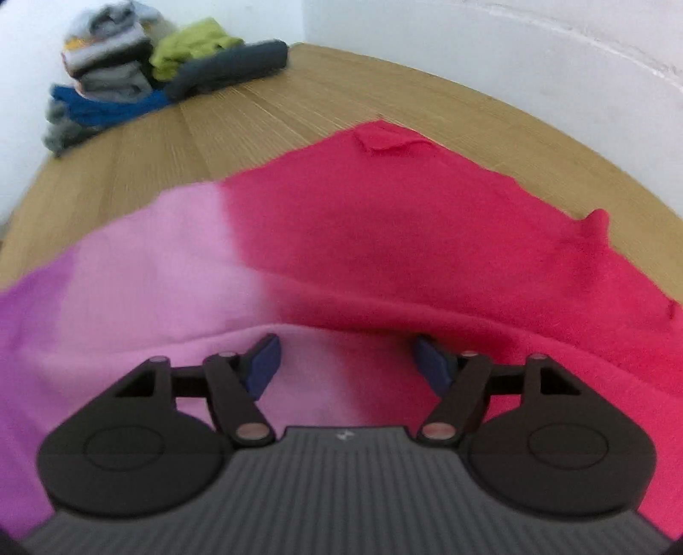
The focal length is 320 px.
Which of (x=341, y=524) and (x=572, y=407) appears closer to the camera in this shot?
(x=341, y=524)

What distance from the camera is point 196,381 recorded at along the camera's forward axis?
0.288 ft

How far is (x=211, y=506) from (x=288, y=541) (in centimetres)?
1.4

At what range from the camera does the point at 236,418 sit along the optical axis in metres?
0.065

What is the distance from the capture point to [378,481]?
0.049 meters

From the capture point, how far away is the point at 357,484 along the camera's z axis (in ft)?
0.158

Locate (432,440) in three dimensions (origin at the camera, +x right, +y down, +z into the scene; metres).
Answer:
(0.017, 0.030, 0.059)

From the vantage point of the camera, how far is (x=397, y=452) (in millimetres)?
56

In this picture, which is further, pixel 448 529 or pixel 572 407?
pixel 572 407

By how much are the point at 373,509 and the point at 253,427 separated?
33 millimetres

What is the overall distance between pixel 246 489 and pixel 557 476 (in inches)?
2.25

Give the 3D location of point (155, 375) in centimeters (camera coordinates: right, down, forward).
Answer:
(-5.7, 2.3, 8.0)

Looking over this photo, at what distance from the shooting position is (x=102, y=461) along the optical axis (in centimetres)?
4.3

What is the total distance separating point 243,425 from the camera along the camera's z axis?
0.063 m

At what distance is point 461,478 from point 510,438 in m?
0.016

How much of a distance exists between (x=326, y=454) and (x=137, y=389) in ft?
0.202

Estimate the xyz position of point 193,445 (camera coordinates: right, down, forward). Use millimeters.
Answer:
(-31, 30, 53)

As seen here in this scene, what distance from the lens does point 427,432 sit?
6.1 centimetres

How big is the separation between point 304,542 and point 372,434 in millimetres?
28

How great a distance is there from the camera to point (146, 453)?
0.048 m
